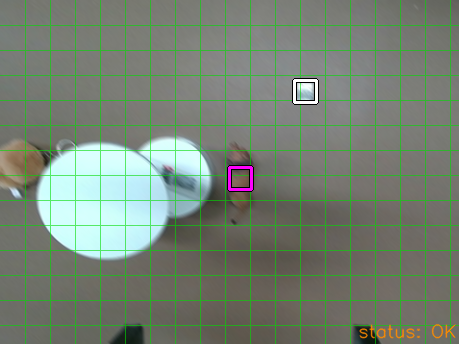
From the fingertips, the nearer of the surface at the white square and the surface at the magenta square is the surface at the magenta square.
